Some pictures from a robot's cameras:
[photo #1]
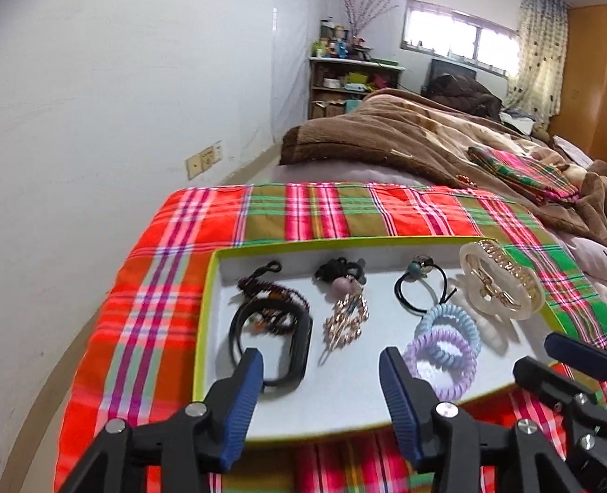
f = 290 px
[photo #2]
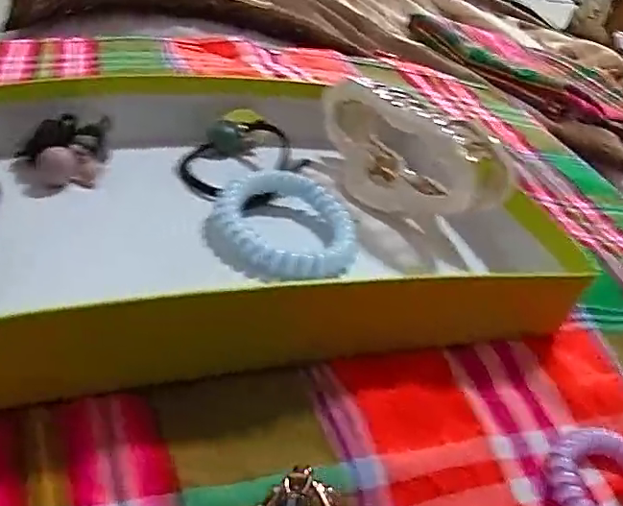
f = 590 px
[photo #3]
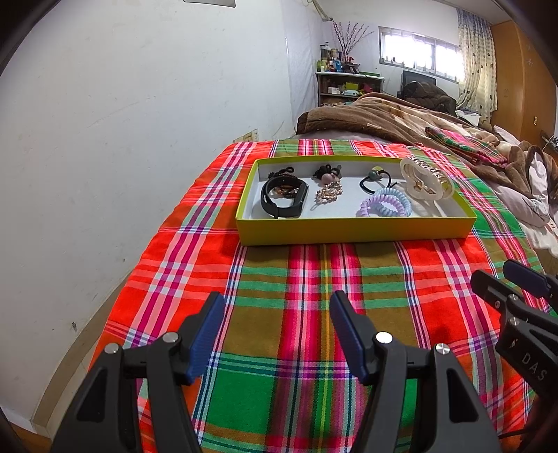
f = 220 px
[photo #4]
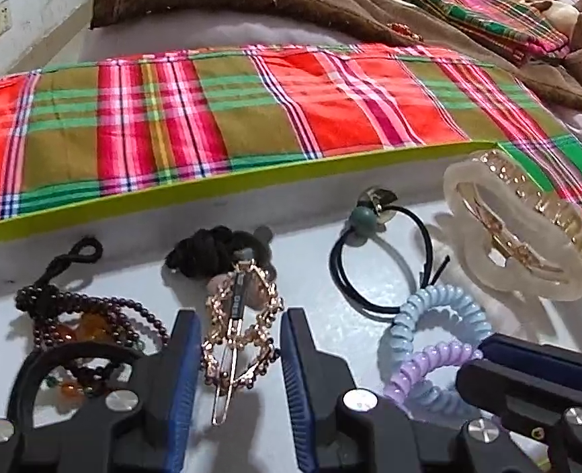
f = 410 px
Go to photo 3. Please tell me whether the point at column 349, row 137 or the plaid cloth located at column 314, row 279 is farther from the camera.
the point at column 349, row 137
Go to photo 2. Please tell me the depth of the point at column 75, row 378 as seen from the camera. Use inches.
5.3 inches
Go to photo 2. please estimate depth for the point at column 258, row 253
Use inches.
7.7 inches
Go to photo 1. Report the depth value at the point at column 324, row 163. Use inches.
19.3 inches
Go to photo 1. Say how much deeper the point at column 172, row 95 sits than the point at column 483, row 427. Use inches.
30.4 inches
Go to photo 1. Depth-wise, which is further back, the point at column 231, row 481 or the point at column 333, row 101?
the point at column 333, row 101
